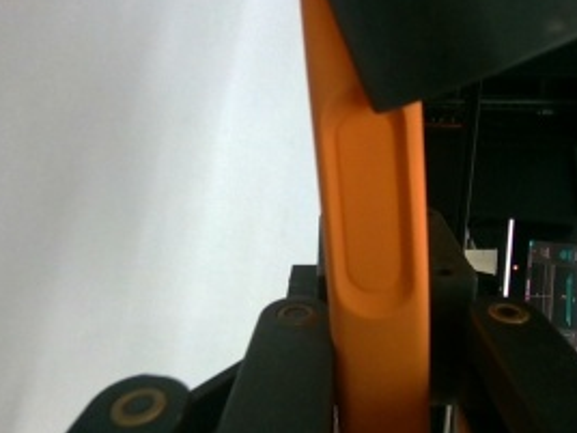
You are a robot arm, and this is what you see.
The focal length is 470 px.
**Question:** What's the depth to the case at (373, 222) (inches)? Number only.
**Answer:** 2.3

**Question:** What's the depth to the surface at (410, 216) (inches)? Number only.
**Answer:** 2.3

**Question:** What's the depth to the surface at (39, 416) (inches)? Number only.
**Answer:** 7.1

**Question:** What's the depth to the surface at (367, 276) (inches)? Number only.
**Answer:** 2.4

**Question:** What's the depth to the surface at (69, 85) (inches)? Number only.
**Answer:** 7.1

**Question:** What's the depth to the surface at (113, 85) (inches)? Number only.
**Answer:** 7.9

